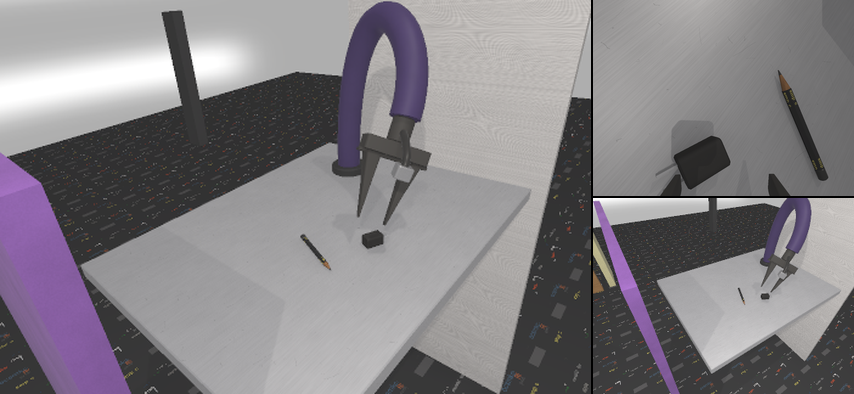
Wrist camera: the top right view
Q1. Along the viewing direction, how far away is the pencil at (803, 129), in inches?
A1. 7.2 inches, roughly.

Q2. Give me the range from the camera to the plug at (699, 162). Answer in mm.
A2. Approximately 125 millimetres.

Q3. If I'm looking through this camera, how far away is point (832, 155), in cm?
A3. Approximately 20.6 centimetres.

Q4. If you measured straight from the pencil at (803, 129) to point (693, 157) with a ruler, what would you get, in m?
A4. Roughly 0.118 metres.

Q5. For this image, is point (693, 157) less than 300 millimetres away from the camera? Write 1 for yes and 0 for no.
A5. 1

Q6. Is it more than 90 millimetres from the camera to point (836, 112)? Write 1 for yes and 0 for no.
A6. 1

